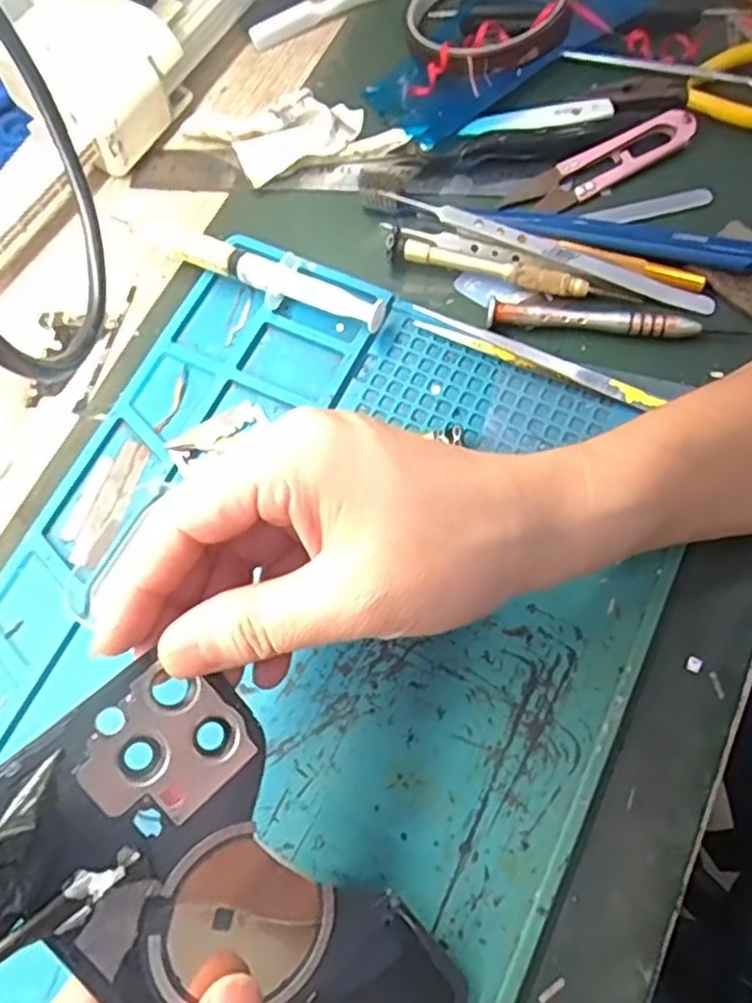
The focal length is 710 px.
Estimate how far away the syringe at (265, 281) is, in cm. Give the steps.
Edges: (111, 217), (384, 319)
Actual size ~ 13.6 cm
Size in pixels = sqrt((384 - 111)**2 + (319 - 217)**2) = 291 px
Depth = focal length * actual size / size in pixels = 710 * 13.6 / 291 = 33.2 cm
